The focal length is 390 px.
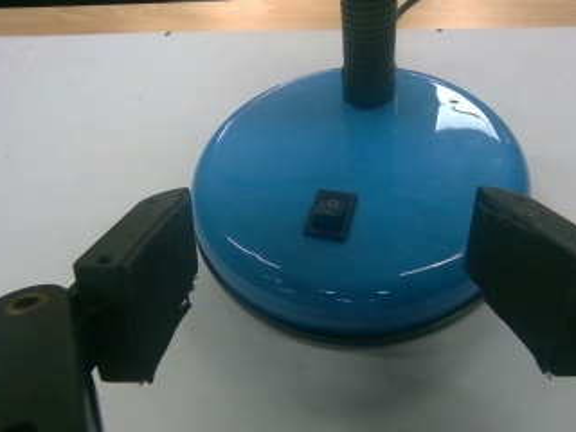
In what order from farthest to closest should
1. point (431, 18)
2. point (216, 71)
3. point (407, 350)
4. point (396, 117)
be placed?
point (431, 18) → point (216, 71) → point (396, 117) → point (407, 350)

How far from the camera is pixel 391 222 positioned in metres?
0.138

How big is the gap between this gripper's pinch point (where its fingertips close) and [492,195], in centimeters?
4.3

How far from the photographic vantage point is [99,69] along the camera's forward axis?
28.8 cm

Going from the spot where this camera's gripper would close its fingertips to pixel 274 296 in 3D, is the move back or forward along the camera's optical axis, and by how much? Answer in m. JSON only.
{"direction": "forward", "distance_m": 0.023}

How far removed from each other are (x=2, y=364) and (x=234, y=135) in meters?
0.137

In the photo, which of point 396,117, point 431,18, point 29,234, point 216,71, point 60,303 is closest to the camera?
point 60,303

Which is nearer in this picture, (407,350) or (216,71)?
(407,350)

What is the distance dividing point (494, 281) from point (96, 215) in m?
0.179

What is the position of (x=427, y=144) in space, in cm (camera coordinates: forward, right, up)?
(15.8, 5.7, 2.9)

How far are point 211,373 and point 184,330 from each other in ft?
0.069

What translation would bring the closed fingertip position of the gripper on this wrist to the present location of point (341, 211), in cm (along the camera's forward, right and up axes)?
(2.9, 0.6, 0.8)

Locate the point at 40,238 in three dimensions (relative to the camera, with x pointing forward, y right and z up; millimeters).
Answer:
(193, -119, -11)

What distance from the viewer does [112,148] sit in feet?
0.750

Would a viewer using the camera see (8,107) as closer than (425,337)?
No

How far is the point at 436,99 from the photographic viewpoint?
0.572 ft

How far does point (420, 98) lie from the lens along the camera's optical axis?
177mm

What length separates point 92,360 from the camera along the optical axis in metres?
0.072

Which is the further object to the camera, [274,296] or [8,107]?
[8,107]

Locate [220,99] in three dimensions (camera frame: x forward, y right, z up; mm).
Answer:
(242, -41, 71)

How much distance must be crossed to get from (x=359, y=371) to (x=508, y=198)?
76mm

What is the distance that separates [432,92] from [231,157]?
9.7cm

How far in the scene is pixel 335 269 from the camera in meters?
0.131

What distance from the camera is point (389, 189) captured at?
0.147 meters

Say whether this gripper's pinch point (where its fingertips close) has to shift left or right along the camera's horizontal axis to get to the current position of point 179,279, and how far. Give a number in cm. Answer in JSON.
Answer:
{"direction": "left", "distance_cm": 3.8}

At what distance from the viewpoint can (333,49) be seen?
25.9cm

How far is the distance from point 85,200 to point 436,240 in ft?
0.562
